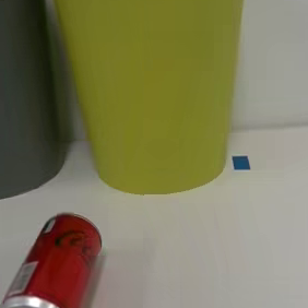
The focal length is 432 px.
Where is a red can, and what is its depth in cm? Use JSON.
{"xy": [53, 296], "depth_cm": 27.8}
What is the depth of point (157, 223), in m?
0.425
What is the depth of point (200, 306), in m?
0.323
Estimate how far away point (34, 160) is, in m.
0.499
